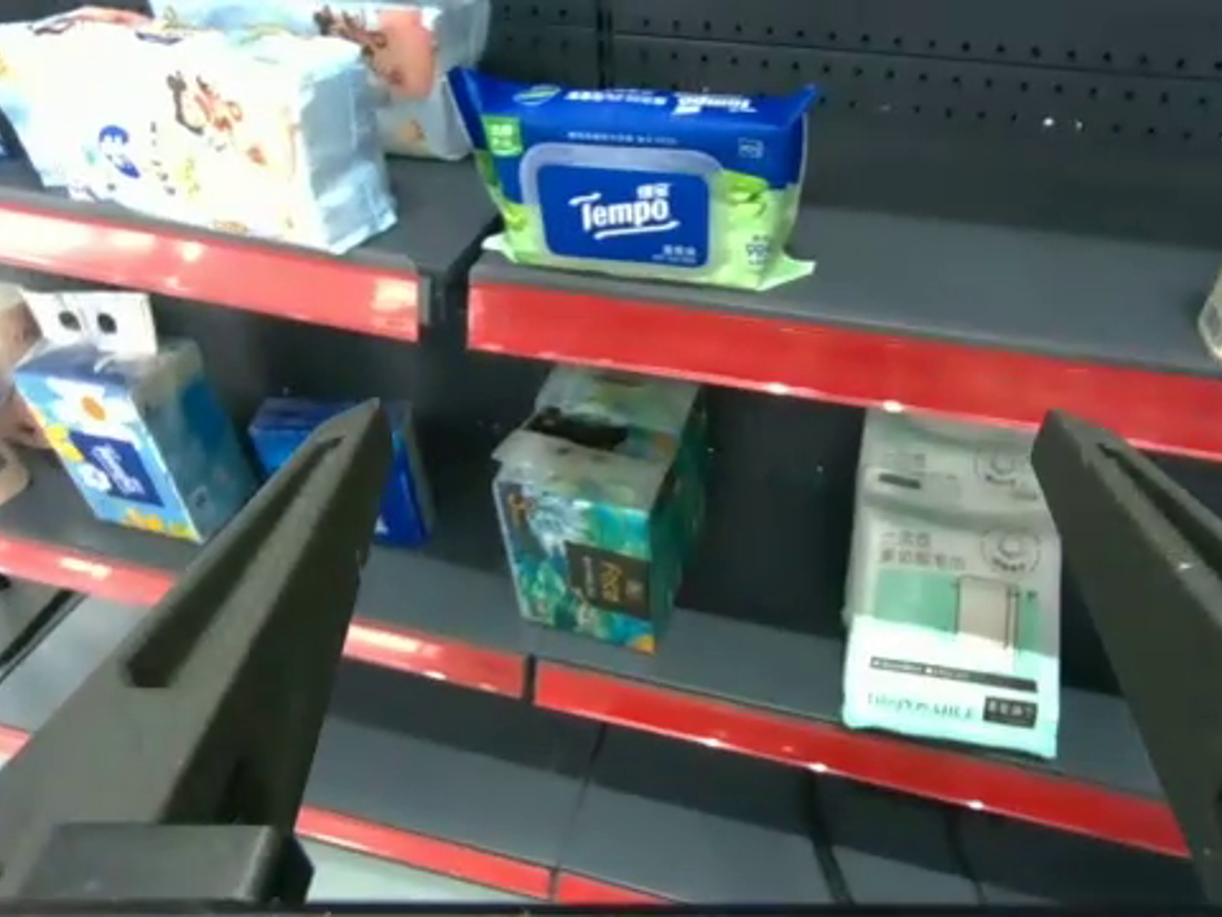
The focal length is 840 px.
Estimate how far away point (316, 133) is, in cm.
45.2
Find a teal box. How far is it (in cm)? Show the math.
Position in the image: (128, 408)
Edge pixels: (100, 353), (183, 539)
Span in pixels = sqrt((183 - 100)^2 + (539 - 353)^2) = 204 px
Actual span: about 18.5 cm
Depth = focal length * actual span / span in pixels = 840 * 18.5 / 204 = 76.2 cm
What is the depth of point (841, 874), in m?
0.951
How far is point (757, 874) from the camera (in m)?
0.940
